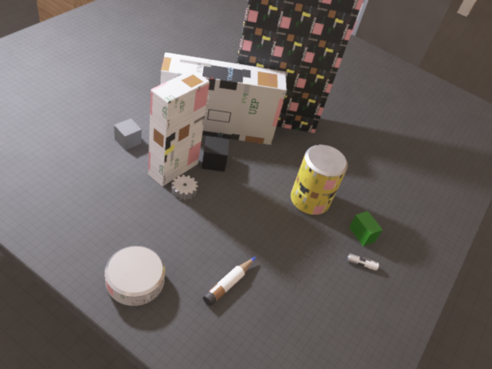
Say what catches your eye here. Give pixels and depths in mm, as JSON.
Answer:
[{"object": "box", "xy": [176, 125], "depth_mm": 770}]

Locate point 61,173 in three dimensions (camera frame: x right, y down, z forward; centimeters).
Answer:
(-31.8, -1.9, 83.5)

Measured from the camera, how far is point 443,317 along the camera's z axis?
5.191 feet

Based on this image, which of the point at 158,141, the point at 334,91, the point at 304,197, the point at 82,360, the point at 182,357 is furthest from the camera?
the point at 82,360

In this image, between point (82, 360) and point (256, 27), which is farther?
point (82, 360)

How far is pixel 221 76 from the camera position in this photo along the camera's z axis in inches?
34.19

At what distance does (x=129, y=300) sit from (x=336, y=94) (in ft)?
2.287

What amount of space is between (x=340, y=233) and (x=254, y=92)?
0.297 m

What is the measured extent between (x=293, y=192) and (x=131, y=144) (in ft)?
1.023

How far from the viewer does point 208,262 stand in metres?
0.765

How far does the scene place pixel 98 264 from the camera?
0.729 m

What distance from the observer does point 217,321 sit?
2.298 ft

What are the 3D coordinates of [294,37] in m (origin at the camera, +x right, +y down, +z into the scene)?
(0.086, -0.263, 0.864)

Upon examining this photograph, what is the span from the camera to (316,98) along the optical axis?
95.9cm

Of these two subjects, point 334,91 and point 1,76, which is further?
point 334,91

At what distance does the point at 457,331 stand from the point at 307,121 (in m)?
0.988

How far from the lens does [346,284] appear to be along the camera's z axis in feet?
2.567

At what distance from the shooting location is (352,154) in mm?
999
